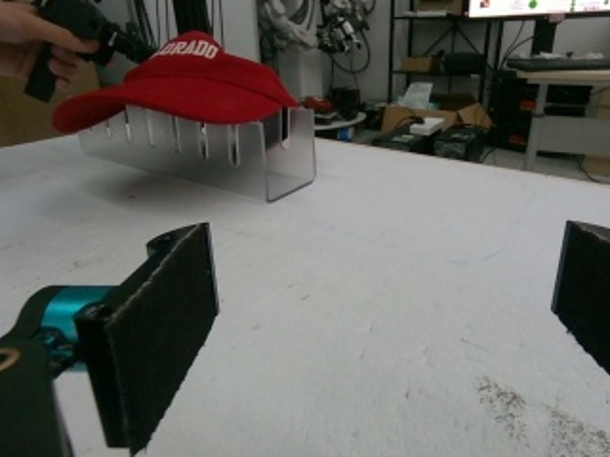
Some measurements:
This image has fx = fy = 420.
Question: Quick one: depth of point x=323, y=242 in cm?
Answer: 28.0 centimeters

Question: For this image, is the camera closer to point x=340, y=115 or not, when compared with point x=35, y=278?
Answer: nope

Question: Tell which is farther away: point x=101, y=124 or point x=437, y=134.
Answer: point x=437, y=134

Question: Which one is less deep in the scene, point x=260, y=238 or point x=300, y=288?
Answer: point x=300, y=288

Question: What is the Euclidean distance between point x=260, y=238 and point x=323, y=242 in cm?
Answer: 4.5 centimeters

